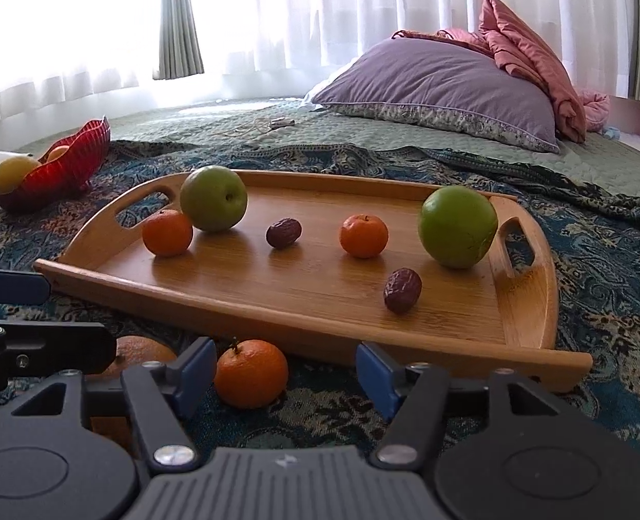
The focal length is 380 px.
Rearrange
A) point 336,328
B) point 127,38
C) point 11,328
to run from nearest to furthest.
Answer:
point 11,328 < point 336,328 < point 127,38

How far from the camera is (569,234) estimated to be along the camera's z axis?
332 mm

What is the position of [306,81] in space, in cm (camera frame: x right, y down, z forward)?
(-5.2, -84.4, 168.3)

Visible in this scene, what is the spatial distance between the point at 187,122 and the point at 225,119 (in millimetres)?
159

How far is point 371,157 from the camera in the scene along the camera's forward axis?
1.856 ft

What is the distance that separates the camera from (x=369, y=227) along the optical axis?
0.280m

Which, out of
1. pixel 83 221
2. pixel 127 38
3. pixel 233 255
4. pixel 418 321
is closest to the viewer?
pixel 418 321

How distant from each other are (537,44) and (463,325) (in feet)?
3.618

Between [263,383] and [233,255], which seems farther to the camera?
[233,255]

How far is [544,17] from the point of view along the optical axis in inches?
48.01

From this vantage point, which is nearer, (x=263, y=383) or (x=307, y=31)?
(x=263, y=383)

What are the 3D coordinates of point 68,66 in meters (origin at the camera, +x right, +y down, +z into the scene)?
(-0.983, -0.775, 1.135)

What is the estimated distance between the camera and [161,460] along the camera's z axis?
0.053 meters

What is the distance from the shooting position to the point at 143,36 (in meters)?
1.474

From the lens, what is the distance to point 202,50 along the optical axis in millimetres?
1663

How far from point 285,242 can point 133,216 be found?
0.632 ft

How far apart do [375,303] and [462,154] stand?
365 millimetres

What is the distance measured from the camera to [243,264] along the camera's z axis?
0.286 m

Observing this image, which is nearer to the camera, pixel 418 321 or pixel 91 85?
pixel 418 321

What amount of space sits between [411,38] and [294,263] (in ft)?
3.389

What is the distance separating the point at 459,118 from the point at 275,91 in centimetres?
117.0

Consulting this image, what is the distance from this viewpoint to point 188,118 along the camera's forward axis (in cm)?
120.3

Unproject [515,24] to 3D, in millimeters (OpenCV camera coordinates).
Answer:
(626, -719, 911)
